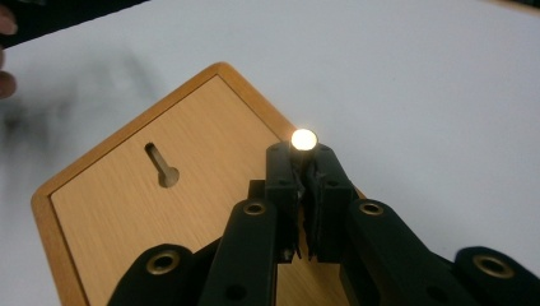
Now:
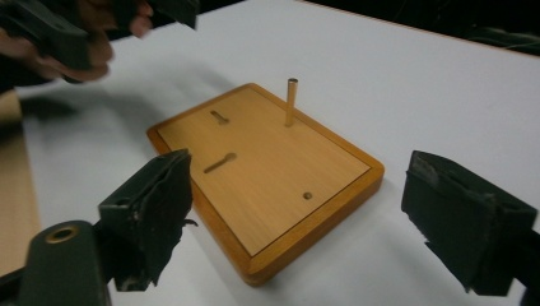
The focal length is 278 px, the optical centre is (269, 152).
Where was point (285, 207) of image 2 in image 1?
out of view
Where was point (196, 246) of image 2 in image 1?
out of view
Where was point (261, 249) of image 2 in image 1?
out of view
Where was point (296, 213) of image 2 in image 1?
out of view
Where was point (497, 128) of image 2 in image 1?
out of view
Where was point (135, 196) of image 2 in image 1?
on the gripper
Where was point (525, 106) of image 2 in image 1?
out of view
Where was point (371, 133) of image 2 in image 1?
[455, 220]
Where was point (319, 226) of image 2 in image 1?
out of view
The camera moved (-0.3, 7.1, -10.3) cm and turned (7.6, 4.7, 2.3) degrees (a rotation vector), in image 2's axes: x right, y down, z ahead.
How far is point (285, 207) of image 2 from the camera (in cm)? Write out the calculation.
Match in image 1: out of view, so can't triangulate
Depth: about 17.6 cm
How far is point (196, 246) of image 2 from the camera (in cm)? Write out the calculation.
Match in image 1: out of view, so can't triangulate
Depth: about 18.6 cm
